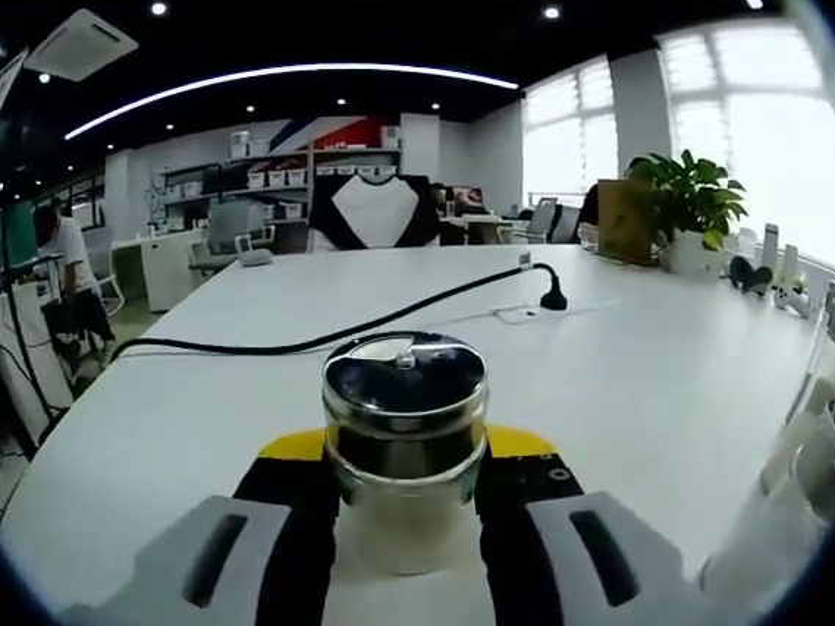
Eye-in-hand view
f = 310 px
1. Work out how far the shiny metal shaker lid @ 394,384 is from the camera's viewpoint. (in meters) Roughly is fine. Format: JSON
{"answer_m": 0.08}
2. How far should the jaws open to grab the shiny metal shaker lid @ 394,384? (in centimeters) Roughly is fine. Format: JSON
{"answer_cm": 4}
